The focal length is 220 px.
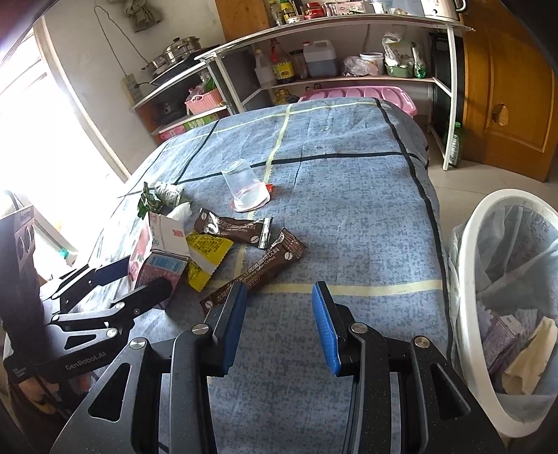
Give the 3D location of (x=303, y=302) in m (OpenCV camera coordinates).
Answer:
(0.018, 0.046, 0.140)

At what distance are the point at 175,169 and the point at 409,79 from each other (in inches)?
43.92

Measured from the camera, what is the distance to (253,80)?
0.991m

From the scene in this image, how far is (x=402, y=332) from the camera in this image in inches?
4.12

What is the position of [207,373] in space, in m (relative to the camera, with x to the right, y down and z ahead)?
(-0.025, 0.050, 0.063)

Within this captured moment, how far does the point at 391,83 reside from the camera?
31.79 inches

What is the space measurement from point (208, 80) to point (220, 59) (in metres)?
0.146

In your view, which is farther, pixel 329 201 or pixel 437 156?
pixel 437 156

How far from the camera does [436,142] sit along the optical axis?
33.42 inches

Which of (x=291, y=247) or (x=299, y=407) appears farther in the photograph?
(x=291, y=247)

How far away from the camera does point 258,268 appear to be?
0.158 metres

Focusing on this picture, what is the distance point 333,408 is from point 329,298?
0.068 meters

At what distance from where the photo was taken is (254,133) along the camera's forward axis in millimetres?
329

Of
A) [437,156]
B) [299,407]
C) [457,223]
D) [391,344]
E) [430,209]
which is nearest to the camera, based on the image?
[391,344]

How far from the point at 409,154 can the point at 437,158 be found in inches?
39.35

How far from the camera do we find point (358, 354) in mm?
67

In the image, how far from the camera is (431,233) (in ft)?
0.434

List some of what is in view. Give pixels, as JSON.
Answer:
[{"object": "white trash basket", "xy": [467, 314]}]
